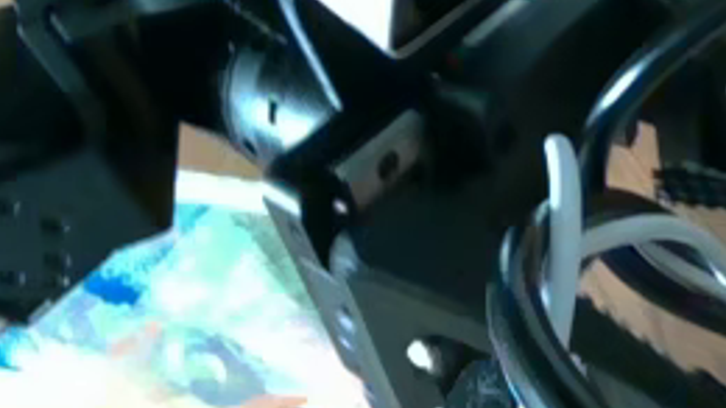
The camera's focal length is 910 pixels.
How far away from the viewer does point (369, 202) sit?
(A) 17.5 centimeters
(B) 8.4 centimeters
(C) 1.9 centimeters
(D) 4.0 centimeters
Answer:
(A) 17.5 centimeters
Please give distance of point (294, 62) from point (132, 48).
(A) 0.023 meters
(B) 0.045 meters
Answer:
(B) 0.045 meters
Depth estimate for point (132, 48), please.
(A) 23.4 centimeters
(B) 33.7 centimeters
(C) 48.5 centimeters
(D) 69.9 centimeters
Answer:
(A) 23.4 centimeters
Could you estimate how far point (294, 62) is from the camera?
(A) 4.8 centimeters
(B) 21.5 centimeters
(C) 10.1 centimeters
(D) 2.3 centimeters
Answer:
(B) 21.5 centimeters
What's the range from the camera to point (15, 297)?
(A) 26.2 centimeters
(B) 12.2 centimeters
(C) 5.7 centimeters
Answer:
(A) 26.2 centimeters
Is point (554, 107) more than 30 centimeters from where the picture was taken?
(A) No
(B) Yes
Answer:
(A) No
